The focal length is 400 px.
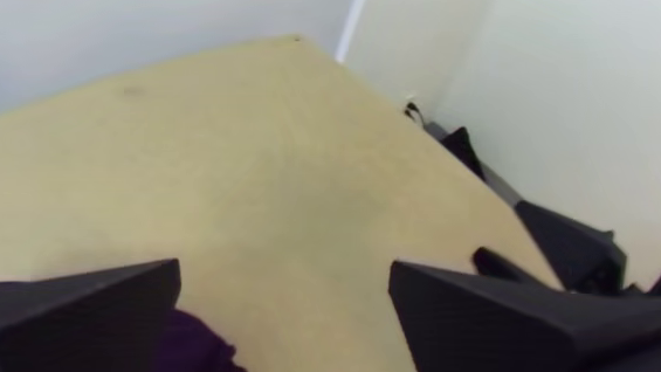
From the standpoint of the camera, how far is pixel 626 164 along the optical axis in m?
1.286

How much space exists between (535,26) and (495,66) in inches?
10.20

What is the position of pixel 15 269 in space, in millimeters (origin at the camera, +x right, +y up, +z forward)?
(-260, -75, 258)

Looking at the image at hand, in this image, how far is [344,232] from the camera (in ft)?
1.299

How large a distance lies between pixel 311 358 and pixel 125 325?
25.2 cm

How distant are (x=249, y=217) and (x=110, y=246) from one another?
0.132 metres

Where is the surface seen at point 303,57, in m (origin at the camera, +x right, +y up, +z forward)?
(-0.039, 0.195, 0.593)

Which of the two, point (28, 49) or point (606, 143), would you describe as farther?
point (606, 143)

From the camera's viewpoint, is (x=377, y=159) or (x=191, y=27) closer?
(x=377, y=159)

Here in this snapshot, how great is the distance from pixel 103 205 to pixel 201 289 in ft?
0.409

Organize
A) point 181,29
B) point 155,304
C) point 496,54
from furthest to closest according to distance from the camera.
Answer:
point 496,54 → point 181,29 → point 155,304

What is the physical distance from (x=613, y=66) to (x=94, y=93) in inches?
62.87

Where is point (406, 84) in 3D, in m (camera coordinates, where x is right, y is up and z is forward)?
(0.268, 0.347, 1.355)

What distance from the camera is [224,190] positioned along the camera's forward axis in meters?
0.385

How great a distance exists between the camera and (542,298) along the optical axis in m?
0.069

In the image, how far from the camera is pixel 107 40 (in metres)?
0.480

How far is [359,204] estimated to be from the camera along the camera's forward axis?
0.427 m

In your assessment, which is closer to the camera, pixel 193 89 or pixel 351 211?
pixel 351 211

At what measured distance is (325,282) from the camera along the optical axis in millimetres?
353

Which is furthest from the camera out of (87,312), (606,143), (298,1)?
(606,143)

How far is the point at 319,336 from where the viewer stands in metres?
0.317

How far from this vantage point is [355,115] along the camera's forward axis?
0.532 metres

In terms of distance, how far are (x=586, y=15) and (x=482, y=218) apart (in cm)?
125.4
